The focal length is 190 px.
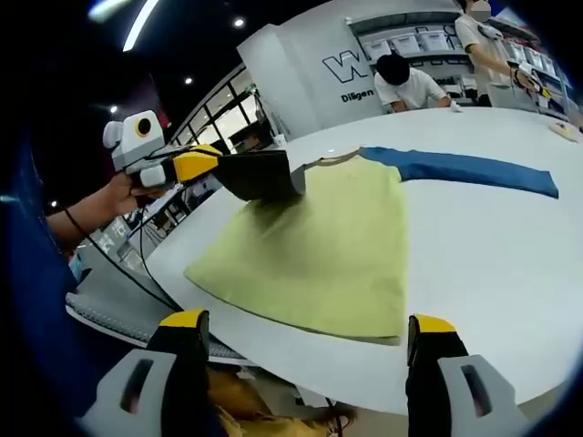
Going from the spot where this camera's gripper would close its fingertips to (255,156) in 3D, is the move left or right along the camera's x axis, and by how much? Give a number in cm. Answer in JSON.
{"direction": "left", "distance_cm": 5.9}

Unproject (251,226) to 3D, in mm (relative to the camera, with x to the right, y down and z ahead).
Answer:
(-96, -2, 360)

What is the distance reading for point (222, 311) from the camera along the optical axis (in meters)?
0.205

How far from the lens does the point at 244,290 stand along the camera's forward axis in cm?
22.0

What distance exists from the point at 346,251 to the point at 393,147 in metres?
0.350

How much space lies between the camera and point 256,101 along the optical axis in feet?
7.853

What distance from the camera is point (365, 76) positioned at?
1903 mm

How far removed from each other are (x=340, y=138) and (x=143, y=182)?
71.4 centimetres

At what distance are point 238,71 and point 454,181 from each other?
4.326 metres

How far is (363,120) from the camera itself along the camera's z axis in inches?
37.22

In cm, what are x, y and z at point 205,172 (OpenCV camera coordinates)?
(-10.2, -5.8, 17.9)

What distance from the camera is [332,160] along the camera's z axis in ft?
1.529

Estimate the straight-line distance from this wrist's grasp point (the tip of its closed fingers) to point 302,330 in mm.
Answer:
42

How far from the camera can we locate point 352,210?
0.862ft

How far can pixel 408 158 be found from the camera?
29.6 centimetres

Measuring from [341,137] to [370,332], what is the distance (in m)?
0.780

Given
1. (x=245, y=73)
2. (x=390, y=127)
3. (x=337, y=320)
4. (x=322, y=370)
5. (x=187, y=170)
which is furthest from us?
(x=245, y=73)

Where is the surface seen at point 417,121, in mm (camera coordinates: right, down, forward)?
(447, -412, 568)

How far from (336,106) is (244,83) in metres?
2.123

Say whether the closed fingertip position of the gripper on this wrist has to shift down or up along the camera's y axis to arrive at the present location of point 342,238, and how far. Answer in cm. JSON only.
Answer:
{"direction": "up", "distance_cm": 4.3}

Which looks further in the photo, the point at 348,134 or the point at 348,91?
the point at 348,91

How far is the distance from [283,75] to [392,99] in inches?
76.24

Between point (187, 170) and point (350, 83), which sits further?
point (350, 83)

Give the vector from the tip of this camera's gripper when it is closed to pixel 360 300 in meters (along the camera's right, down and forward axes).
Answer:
(0.037, 0.006, 0.021)

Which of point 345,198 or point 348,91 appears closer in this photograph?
point 345,198

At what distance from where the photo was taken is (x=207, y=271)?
0.958 feet

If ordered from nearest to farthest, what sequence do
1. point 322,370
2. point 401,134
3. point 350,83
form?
point 322,370, point 401,134, point 350,83
